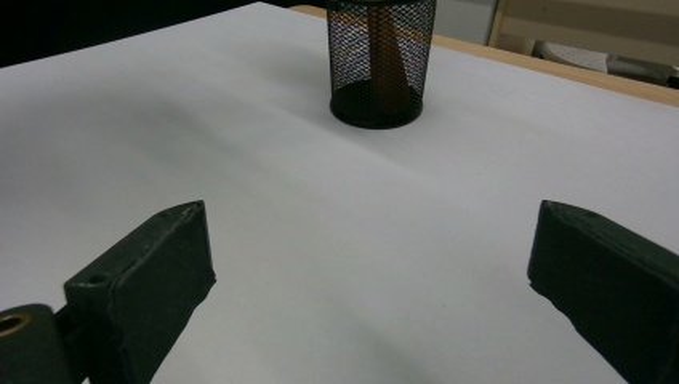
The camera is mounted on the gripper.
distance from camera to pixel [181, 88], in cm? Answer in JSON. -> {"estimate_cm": 35.8}
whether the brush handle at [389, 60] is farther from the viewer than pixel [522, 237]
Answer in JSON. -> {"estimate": true}
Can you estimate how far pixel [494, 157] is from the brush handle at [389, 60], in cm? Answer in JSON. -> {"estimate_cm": 10.5}
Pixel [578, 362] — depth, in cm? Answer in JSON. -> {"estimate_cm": 14.8}
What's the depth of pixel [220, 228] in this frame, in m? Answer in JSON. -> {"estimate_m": 0.212}
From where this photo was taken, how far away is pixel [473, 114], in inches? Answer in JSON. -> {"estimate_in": 12.0}
